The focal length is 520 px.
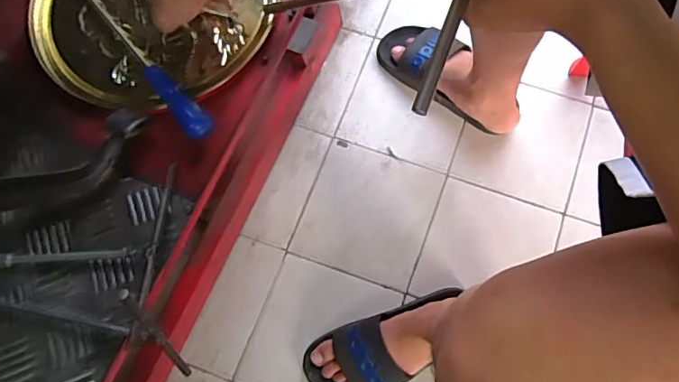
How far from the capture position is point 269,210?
34.01 inches

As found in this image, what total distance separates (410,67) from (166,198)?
1.516ft

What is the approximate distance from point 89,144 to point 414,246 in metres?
0.466

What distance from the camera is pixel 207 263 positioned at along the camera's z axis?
804 millimetres

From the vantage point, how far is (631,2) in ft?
0.784

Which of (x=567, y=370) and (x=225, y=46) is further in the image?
(x=225, y=46)

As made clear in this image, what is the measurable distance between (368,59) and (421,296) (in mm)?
413

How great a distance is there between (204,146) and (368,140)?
0.369m

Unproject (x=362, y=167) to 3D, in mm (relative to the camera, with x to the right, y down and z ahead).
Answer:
(39, -39, 857)

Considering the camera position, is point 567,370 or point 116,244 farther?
point 116,244

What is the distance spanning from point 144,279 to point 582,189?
0.637m

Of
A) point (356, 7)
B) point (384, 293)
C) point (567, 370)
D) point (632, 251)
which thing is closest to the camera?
point (567, 370)

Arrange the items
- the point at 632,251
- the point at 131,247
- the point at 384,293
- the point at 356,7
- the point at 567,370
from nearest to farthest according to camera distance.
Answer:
the point at 567,370, the point at 632,251, the point at 131,247, the point at 384,293, the point at 356,7

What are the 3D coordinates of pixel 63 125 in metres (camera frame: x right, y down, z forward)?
(-0.277, -0.068, 0.576)

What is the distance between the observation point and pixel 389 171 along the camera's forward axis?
0.850 metres

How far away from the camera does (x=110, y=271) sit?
1.730 ft

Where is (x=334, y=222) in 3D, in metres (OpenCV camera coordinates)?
(-0.004, 0.050, 0.846)

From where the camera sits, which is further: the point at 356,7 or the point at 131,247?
the point at 356,7

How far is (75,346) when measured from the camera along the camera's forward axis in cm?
51.7

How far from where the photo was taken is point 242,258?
2.805 feet

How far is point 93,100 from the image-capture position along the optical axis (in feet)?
1.884

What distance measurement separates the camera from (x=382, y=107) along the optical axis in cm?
87.4

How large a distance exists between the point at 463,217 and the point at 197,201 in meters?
0.442
